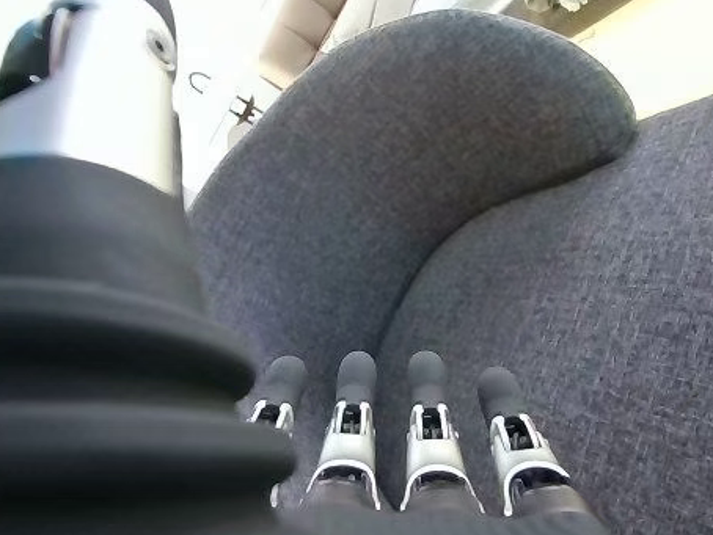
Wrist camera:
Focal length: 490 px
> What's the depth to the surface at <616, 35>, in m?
1.25 metres or so.
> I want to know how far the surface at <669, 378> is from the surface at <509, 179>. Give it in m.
The distance is about 0.38 metres.
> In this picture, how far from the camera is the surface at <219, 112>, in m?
About 1.89 metres from the camera.
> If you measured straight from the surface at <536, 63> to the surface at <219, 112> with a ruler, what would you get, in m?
I get 1.55 metres.
